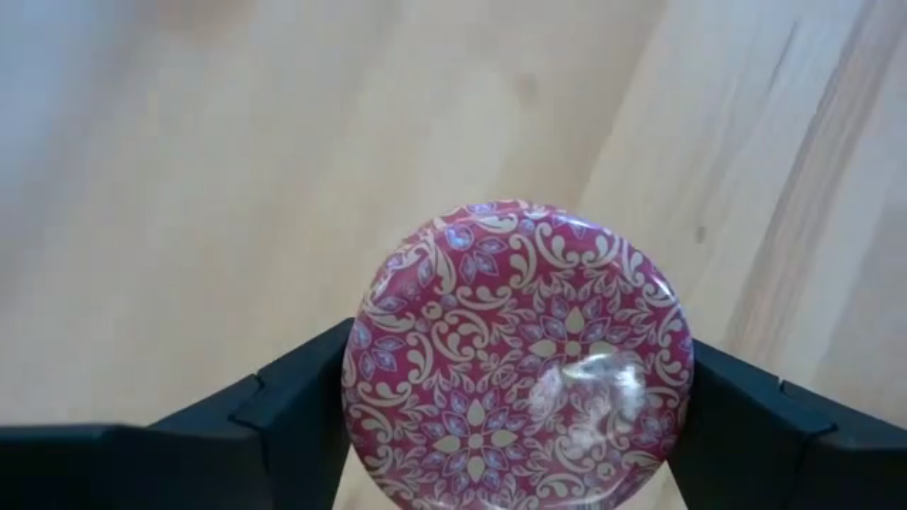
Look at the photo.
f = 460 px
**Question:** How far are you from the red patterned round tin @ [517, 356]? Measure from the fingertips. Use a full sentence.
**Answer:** The gap between the jaw tips and the red patterned round tin is about 32 millimetres.

